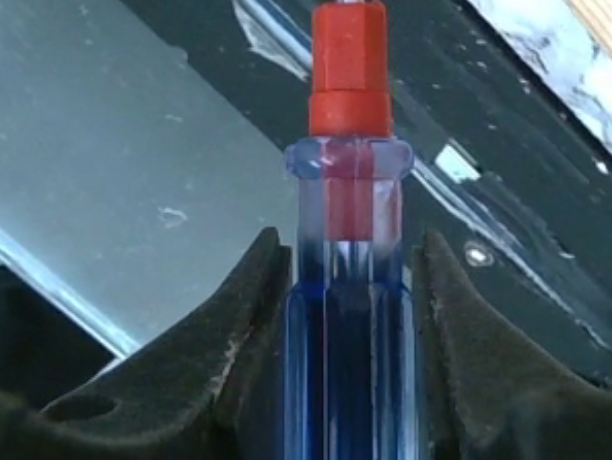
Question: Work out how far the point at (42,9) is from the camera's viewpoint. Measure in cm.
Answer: Somewhere near 35 cm.

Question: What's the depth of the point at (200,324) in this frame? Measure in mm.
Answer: The depth is 98 mm.

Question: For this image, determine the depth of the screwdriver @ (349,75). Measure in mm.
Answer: 131 mm from the camera.

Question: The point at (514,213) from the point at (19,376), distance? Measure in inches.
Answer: I get 29 in.

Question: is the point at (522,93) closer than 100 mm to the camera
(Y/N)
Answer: N.

